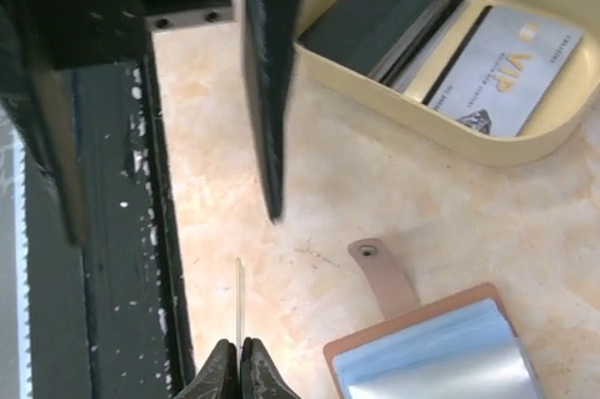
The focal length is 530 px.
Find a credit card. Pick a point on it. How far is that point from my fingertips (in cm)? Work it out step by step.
Where the fingertips would meet: pixel (240, 351), depth ≈ 14.9 cm
Credit card: pixel (508, 60), depth ≈ 30.9 cm
Ahead = object depth − fingertip depth = 30.9 − 14.9 = 16.0 cm
Right of the fingertips ≈ 15.3 cm
Down from the fingertips ≈ -14.8 cm
Distance = √(ahead² + right² + down²) = √(16.0² + 15.3² + (-14.8)²) = 26.6 cm
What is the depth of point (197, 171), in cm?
38.7
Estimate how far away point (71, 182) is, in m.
0.190
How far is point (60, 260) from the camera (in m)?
0.408
